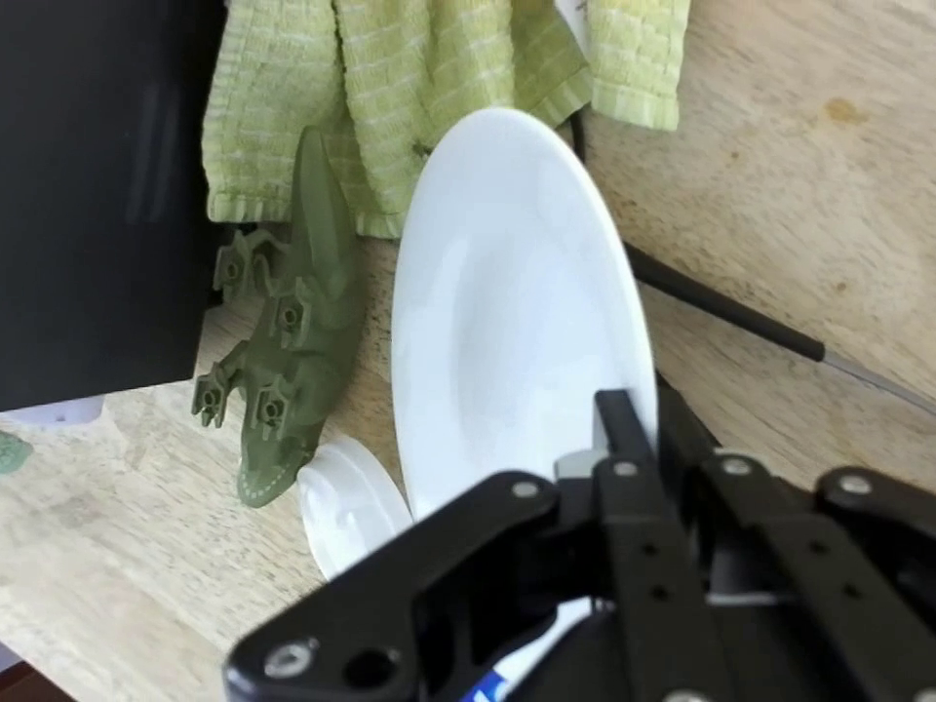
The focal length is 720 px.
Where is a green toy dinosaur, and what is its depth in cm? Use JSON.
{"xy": [294, 264], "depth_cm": 29.7}
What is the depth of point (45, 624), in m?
0.43
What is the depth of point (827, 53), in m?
0.27
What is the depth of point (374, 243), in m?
0.32
